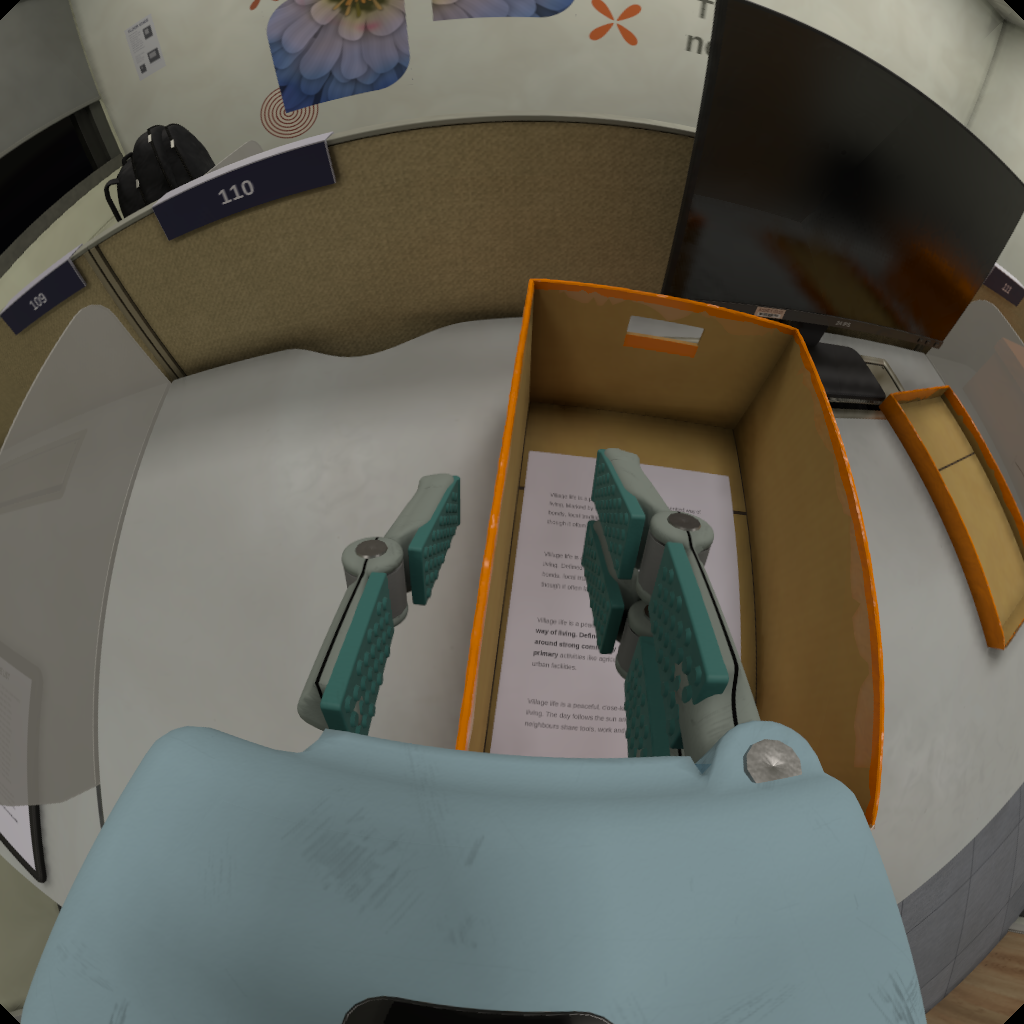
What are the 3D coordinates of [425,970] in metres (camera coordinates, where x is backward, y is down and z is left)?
(-0.017, 0.033, 0.006)

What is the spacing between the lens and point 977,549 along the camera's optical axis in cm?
36.0

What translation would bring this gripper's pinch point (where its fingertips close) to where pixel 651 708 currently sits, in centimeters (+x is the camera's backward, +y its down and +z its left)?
(5.5, 3.4, -2.4)

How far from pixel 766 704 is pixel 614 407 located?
327 mm

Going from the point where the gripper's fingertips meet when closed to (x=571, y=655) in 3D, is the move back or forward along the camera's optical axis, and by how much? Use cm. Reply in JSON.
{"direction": "forward", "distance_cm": 20.3}

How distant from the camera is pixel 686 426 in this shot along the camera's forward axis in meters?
0.433

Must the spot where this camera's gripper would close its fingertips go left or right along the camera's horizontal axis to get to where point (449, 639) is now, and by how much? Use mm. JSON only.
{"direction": "left", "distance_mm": 55}

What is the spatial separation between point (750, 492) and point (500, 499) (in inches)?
11.61

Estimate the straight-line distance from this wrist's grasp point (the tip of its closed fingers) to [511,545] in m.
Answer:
0.247

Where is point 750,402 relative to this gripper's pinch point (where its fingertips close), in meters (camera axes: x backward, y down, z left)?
(-0.259, -0.120, -0.246)

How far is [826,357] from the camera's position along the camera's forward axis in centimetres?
48.6

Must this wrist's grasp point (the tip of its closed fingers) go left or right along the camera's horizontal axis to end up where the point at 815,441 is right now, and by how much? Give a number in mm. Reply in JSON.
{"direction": "right", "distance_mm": 234}

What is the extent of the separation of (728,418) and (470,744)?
16.00 inches

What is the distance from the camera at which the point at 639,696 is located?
0.084 meters

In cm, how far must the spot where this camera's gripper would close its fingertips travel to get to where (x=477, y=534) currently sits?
25.6

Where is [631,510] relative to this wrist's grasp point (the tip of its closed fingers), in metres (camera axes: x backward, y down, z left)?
(0.035, -0.006, -0.024)

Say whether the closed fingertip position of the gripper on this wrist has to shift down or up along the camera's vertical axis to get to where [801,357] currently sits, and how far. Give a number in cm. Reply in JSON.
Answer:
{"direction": "up", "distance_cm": 13.7}

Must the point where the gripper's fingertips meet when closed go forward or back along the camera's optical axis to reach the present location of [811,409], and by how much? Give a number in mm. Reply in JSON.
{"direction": "forward", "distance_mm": 148}

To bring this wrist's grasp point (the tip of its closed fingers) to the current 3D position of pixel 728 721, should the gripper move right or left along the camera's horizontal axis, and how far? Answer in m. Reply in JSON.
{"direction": "right", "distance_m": 0.026}

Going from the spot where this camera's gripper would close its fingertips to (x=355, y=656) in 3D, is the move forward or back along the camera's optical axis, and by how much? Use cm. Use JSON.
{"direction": "back", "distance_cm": 6.3}
